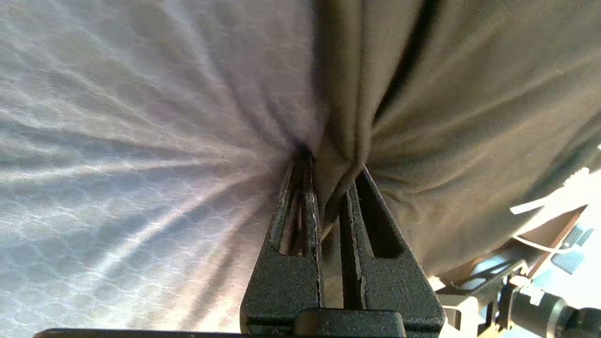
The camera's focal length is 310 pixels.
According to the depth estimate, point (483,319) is 20.9 inches from the camera.
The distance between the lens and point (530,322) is 19.7 inches.
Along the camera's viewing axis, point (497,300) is 20.8 inches out.
